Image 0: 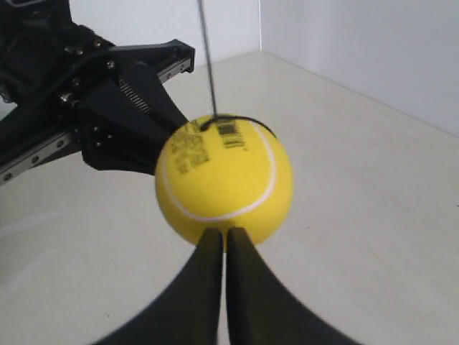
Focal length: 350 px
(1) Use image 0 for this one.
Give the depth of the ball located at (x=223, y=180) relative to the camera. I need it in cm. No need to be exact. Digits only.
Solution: 12
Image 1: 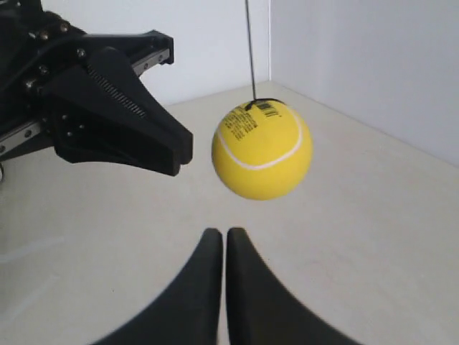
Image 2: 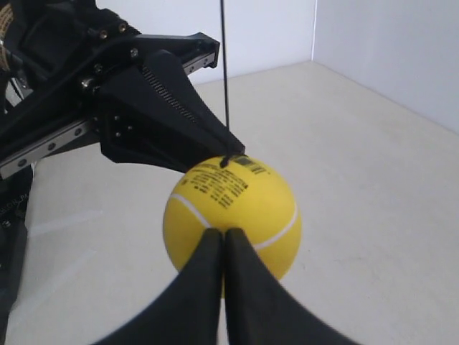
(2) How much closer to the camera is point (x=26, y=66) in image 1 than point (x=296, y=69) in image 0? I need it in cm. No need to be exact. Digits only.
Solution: 70
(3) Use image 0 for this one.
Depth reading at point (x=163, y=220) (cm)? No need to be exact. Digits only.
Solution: 47
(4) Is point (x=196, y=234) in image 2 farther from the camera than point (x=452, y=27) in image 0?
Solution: No.
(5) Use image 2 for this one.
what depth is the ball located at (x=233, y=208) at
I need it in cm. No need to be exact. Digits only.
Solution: 12
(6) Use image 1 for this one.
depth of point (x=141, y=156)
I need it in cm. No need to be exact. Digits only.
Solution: 18
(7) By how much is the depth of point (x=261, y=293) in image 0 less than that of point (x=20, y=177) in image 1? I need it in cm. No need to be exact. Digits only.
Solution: 58
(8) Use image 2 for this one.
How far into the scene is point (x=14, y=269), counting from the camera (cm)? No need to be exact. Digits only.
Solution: 40
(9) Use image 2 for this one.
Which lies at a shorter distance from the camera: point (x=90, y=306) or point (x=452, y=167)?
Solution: point (x=90, y=306)
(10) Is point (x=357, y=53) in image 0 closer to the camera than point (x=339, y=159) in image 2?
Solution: No.
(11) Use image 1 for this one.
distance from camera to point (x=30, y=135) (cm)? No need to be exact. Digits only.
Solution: 19
